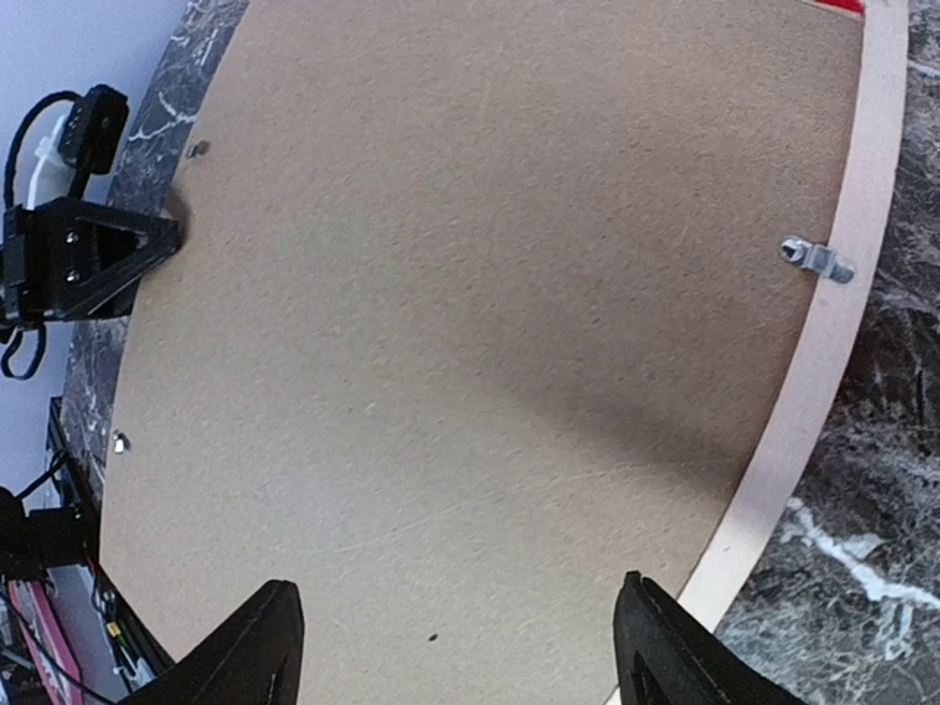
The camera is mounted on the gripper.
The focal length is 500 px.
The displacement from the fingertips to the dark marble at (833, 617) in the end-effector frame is 12.1 cm to the right, 3.9 cm down and 0.6 cm forward.
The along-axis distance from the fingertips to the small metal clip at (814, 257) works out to 5.7 cm.
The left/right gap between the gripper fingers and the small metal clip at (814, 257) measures 10.3 cm to the right.
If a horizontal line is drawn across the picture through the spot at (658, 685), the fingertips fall above it.
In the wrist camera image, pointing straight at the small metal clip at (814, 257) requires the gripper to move up.
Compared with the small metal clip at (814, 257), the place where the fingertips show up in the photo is lower.
